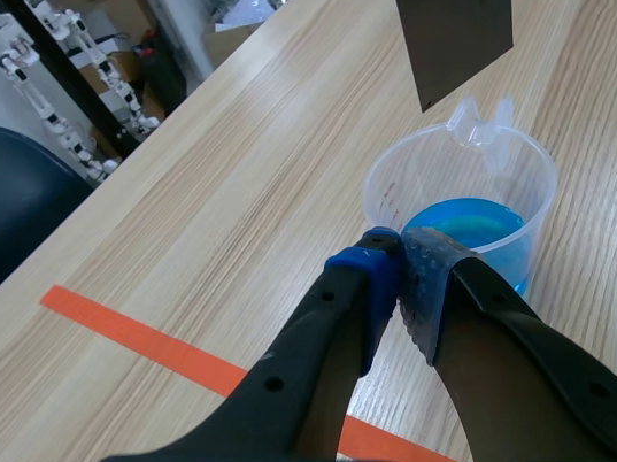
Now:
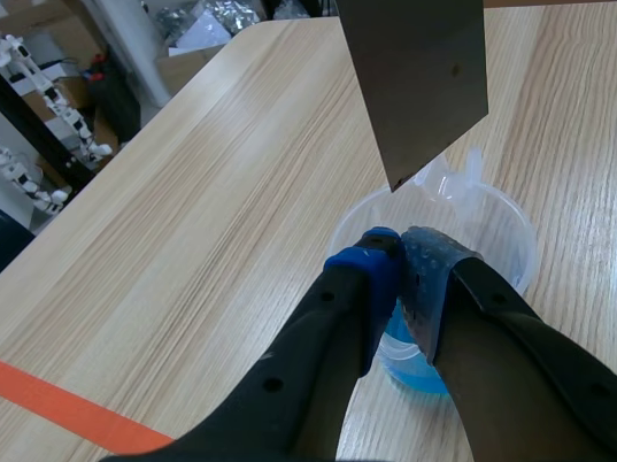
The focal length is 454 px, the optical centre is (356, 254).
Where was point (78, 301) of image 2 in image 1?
[136, 241]
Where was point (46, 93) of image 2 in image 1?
[100, 66]
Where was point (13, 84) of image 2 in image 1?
[71, 57]
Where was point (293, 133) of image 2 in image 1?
[335, 96]
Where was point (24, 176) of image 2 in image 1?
[79, 145]
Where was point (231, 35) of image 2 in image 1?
[275, 9]
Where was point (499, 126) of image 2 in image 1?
[535, 89]
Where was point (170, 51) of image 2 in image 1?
[217, 26]
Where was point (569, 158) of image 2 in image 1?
[603, 119]
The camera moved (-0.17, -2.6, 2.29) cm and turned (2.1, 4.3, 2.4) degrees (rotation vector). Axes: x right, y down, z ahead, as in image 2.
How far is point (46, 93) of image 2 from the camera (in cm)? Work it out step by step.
Same point in image 1: (100, 66)
Lens distortion: small
Corrected for the turn = (100, 66) rotated by (-2.1, -4.3, -2.4) degrees = (49, 89)
Disparity in y = 89 − 93 = -4 px, too small to triangulate
Depth by eye ≈ 163.1 cm
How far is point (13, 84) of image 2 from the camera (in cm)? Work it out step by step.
Same point in image 1: (71, 57)
Lens distortion: small
Corrected for the turn = (71, 57) rotated by (-2.1, -4.3, -2.4) degrees = (18, 80)
Disparity in x = 18 − 13 = 5 px, too small to triangulate
Depth by eye ≈ 152.5 cm
